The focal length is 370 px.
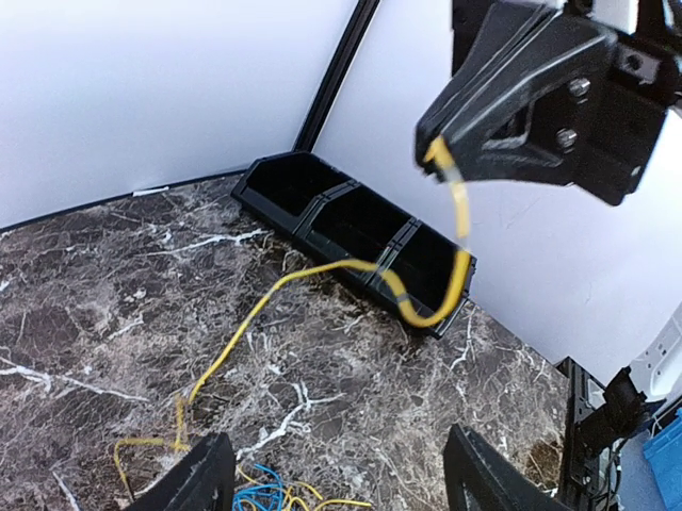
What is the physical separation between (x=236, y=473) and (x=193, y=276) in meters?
0.231

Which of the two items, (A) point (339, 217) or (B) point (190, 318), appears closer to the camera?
(B) point (190, 318)

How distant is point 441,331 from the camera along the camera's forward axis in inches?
17.89

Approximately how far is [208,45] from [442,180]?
49.8 centimetres

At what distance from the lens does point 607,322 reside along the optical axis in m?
0.555

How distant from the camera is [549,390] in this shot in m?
0.504

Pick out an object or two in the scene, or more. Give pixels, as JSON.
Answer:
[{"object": "single yellow strand", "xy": [319, 269]}]

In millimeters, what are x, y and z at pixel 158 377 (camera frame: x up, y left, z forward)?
(-108, 156, 292)

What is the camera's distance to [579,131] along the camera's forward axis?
4.25 inches

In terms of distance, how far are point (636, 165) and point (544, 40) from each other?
0.062 metres

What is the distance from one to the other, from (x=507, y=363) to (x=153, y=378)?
498 millimetres

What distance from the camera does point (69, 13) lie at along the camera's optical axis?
261 mm

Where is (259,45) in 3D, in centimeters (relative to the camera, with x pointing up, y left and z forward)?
(34.5, 11.8, 52.1)

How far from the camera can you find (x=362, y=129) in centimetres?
72.8

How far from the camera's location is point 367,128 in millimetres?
722

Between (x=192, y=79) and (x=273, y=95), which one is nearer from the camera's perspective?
(x=192, y=79)

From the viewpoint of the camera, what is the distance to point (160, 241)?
0.425 meters

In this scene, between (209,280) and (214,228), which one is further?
(214,228)
